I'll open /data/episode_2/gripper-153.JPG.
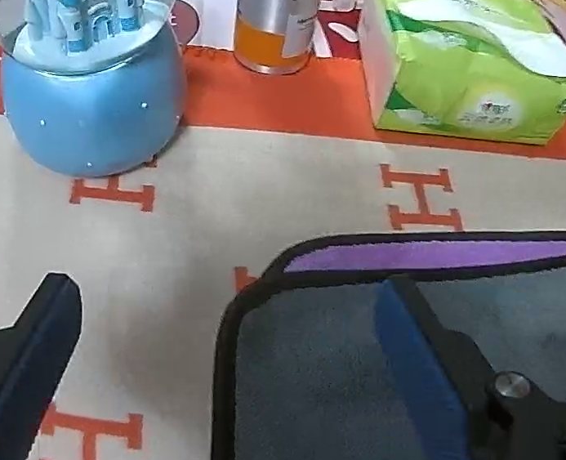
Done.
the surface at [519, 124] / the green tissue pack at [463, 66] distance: 6.0 centimetres.
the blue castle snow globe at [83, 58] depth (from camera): 20.4 centimetres.
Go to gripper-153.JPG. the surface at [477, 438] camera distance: 7.5 centimetres.
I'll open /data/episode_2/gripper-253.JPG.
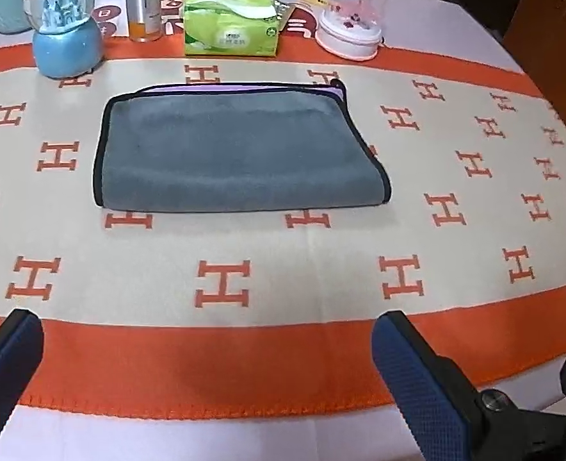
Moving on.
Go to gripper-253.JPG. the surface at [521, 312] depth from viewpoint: 38.2 centimetres.
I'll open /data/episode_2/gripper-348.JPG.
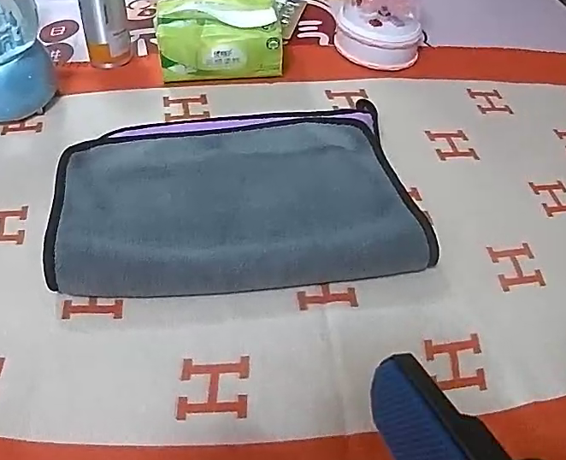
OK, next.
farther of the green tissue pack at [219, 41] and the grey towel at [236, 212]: The green tissue pack.
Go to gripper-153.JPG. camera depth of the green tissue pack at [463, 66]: 26.4 centimetres.
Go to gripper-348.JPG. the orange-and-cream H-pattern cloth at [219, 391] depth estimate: 33.8 centimetres.
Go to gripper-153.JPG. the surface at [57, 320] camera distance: 9.6 centimetres.
